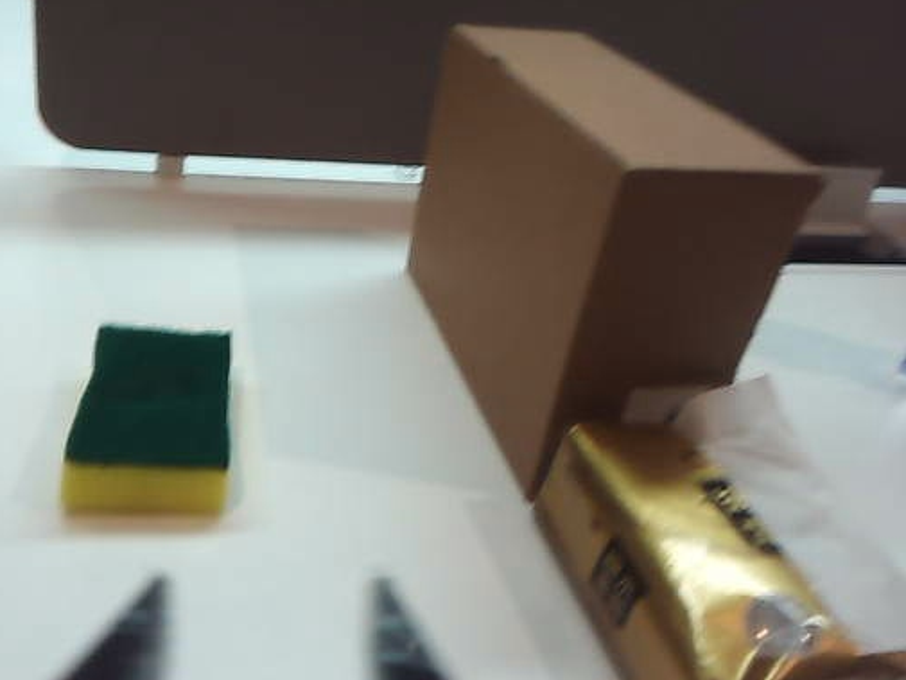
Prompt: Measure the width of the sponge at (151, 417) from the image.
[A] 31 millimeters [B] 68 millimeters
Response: B

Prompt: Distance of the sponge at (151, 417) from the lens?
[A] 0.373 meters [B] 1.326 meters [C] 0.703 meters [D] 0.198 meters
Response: A

